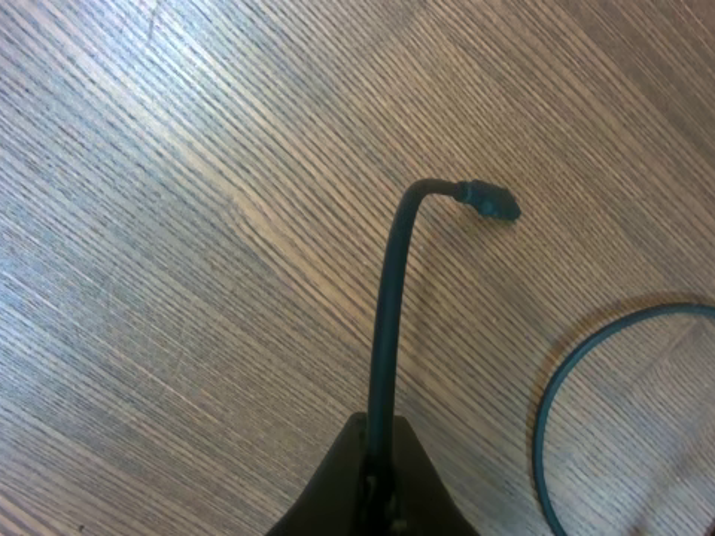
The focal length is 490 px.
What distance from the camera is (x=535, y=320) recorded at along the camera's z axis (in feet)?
0.60

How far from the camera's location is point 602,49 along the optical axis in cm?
17.1

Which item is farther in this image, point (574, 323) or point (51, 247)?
point (574, 323)

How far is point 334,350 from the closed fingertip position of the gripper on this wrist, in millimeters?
82

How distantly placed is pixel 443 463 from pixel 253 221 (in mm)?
117

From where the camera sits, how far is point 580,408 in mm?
189

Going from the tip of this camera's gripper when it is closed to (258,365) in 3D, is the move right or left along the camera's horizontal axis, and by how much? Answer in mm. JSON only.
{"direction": "left", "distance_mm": 39}

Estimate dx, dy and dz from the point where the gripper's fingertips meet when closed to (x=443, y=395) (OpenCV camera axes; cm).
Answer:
(2.9, 1.5, 8.8)

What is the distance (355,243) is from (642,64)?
0.13 m

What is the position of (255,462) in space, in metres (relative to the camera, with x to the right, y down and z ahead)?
(-0.037, 0.071, 0.179)

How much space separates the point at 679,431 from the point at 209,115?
0.730ft

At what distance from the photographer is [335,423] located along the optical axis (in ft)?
0.59

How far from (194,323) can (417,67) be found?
4.63 inches

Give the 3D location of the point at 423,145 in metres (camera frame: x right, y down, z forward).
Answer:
(0.024, -0.043, 0.170)

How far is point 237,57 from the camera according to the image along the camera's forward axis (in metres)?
0.16

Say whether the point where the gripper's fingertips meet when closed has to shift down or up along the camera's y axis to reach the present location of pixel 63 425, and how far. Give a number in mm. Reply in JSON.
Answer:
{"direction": "down", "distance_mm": 20}

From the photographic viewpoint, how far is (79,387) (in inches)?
6.67

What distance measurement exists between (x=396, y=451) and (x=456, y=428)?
0.12m

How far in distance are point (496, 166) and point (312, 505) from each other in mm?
142

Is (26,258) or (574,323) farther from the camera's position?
(574,323)

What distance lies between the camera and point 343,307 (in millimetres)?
174

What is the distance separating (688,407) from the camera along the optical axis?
19.4 centimetres

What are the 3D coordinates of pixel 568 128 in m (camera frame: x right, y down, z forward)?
(0.078, -0.051, 0.173)

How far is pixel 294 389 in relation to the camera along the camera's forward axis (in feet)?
0.58
